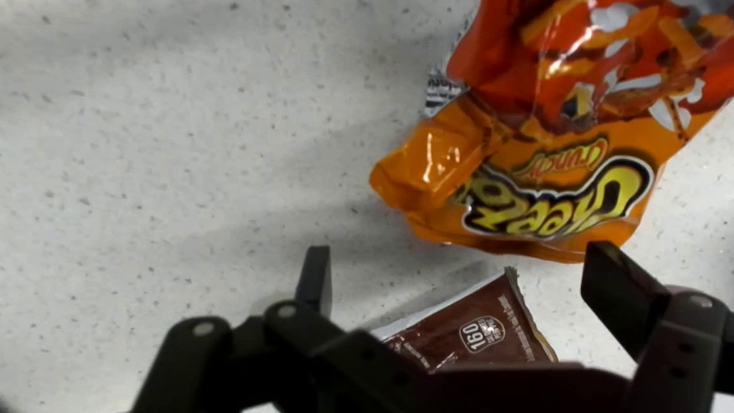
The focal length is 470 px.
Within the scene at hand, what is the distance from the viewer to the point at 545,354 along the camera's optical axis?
22.4 centimetres

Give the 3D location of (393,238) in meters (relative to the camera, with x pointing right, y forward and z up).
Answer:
(0.011, 0.202, -0.014)

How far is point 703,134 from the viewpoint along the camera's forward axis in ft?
0.615

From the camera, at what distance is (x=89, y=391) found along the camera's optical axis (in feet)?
0.774

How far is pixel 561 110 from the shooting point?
0.125 metres

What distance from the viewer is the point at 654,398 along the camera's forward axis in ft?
0.247

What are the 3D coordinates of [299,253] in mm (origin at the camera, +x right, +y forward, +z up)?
(-29, 202, -20)

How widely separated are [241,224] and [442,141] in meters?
0.095

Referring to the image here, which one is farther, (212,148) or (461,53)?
(212,148)

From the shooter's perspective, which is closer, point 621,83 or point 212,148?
point 621,83

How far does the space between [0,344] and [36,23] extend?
0.497 ft

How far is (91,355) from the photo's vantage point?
0.223 meters

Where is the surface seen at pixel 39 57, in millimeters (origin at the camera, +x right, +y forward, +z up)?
(-107, 155, 48)

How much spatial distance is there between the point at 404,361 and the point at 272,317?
0.121 feet

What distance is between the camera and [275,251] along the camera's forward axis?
20.1 cm

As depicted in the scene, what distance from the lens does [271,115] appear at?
17.0 centimetres

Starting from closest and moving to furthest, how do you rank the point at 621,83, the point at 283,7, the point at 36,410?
the point at 621,83
the point at 283,7
the point at 36,410

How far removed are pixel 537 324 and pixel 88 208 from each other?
20.9cm

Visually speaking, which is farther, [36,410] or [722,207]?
[36,410]

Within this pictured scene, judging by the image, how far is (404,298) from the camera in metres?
0.220

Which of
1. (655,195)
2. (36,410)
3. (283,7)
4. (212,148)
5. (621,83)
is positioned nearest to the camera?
(621,83)

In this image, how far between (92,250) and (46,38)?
84 millimetres
